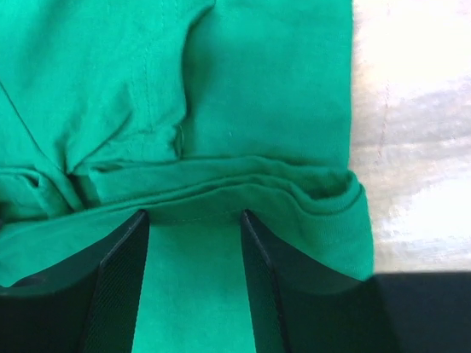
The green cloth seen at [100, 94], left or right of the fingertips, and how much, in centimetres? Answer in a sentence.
With respect to the gripper tips, the lateral displacement of the green cloth seen at [100, 94] is 4.2 cm left.
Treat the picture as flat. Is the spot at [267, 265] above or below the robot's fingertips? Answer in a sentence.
In the picture, the spot at [267, 265] is below the robot's fingertips.
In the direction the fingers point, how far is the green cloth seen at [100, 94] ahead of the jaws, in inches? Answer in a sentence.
The approach-axis offset between the TCP and the green cloth seen at [100, 94] is 1.8 in.
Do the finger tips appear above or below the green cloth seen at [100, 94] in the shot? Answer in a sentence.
In the shot, the finger tips are below the green cloth seen at [100, 94].
